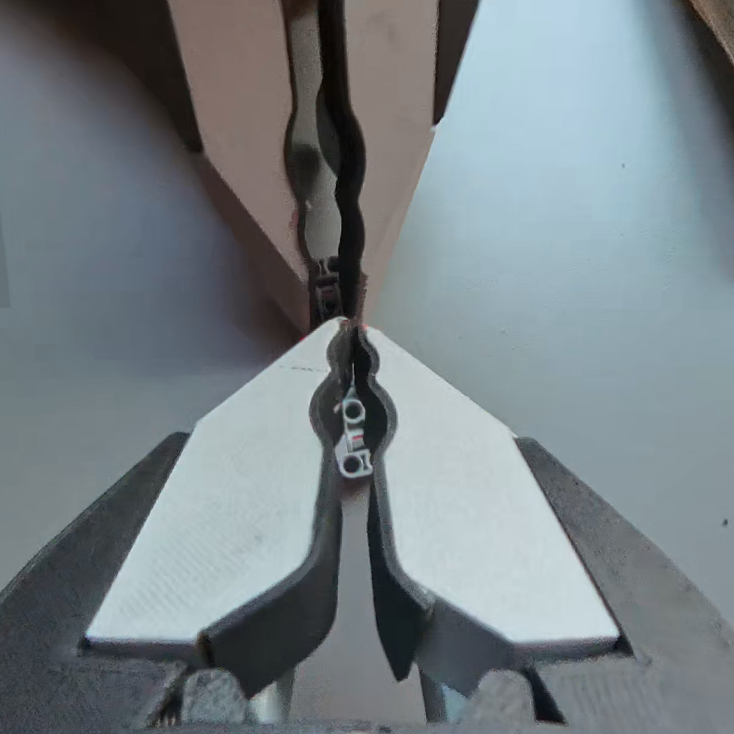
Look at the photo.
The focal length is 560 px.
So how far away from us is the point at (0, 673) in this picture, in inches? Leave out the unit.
2.3
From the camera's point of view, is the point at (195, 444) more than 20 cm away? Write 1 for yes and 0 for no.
0
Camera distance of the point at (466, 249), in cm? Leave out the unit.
19.3
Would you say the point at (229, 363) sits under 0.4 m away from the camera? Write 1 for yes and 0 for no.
1
